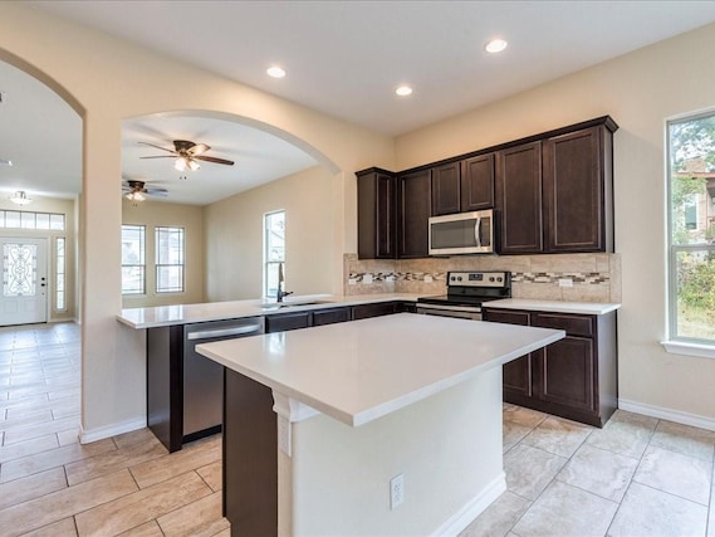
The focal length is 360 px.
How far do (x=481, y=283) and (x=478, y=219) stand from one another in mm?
721

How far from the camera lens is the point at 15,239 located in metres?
8.11

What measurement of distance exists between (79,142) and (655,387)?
695 cm

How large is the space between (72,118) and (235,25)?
9.08 ft

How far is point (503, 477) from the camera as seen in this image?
195cm

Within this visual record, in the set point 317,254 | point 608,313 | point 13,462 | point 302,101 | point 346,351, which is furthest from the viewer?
point 317,254

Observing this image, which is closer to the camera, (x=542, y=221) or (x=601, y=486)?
(x=601, y=486)

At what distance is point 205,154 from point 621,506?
19.1ft

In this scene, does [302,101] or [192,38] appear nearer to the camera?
[192,38]

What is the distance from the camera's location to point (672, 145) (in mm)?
2815

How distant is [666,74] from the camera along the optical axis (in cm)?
278

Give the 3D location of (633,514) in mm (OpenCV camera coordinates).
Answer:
(1359, 1208, 1734)

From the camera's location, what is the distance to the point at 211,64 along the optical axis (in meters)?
3.19

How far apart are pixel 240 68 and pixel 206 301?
723 centimetres

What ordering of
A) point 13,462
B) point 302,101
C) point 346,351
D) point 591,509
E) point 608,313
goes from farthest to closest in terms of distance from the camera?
point 302,101 → point 608,313 → point 13,462 → point 591,509 → point 346,351

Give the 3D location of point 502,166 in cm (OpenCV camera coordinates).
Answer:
(141, -99, 349)

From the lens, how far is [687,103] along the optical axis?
268 cm

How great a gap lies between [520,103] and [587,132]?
98cm

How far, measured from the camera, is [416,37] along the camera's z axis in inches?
110

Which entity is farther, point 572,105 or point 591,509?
point 572,105

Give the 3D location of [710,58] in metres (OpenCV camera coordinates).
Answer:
(2.61, -1.55, 2.59)

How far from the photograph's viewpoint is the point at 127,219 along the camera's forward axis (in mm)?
8576

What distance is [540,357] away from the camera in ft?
9.64
